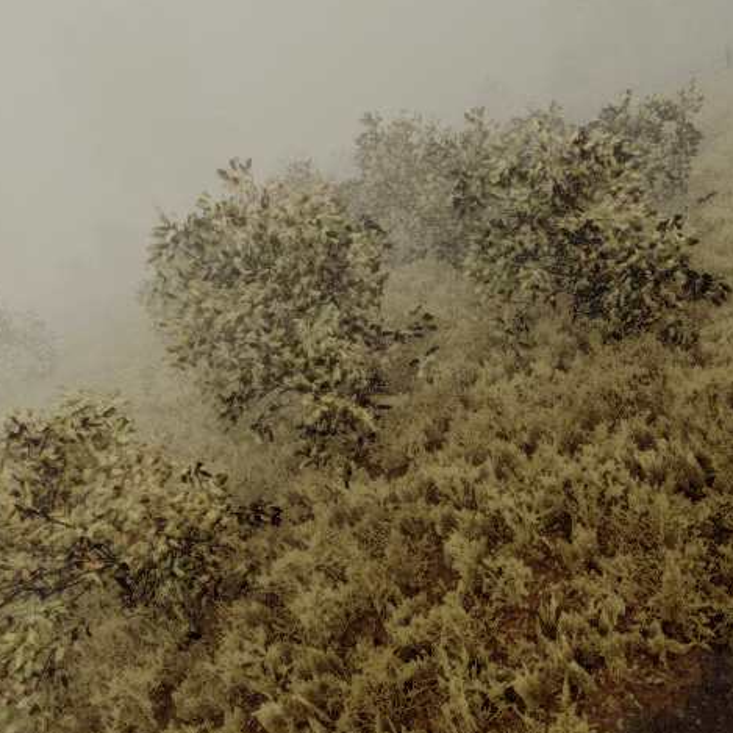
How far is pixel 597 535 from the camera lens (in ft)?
15.0

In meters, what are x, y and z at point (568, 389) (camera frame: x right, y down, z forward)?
(2.38, 0.27, 5.80)

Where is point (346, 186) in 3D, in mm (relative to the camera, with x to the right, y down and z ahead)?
(-506, -4674, 12803)

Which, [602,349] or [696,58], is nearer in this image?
[602,349]

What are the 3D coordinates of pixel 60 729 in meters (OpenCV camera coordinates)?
(-2.77, 3.29, 4.85)

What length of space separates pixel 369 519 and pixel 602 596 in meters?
2.36

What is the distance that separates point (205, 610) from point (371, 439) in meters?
2.66

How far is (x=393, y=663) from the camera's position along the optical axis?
366 cm

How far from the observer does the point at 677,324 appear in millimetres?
5832

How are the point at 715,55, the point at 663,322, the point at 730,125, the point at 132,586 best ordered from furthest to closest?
the point at 715,55, the point at 730,125, the point at 663,322, the point at 132,586

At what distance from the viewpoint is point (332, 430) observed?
6.55 metres

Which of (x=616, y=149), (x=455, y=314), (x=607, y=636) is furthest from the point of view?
(x=455, y=314)

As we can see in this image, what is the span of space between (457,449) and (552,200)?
361cm

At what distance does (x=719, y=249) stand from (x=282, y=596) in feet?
25.6

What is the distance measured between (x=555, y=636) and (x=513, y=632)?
35 centimetres

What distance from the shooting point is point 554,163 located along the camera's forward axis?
589 centimetres

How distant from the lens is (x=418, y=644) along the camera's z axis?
13.7ft

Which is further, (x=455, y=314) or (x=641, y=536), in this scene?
(x=455, y=314)

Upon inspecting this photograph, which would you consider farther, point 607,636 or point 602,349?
point 602,349

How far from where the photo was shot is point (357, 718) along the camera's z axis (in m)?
3.65

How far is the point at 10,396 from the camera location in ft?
49.0
